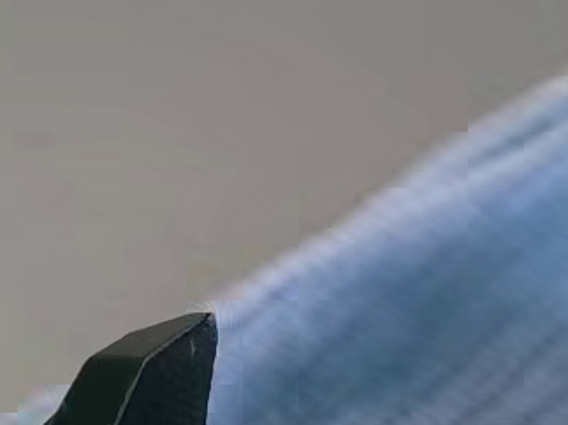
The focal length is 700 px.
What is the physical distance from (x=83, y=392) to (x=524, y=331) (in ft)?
0.253

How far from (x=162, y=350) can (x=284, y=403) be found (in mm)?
40

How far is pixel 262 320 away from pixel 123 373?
0.051 metres

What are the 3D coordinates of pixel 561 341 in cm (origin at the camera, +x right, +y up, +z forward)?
(4.9, -2.3, 11.6)

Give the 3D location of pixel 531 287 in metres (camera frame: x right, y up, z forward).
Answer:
(0.045, -0.014, 0.123)

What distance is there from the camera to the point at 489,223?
0.131m

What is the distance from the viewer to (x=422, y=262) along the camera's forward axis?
0.123 m

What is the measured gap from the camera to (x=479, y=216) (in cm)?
13.2

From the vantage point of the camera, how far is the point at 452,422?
10.9cm

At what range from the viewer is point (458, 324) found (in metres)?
0.118

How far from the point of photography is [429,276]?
121mm

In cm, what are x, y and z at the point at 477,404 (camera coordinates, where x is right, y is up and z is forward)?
(3.2, -3.2, 11.0)

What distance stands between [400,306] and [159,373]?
52 millimetres

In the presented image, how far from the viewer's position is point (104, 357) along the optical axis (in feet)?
0.262

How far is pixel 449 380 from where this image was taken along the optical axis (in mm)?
113

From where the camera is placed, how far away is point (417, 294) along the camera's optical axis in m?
0.120
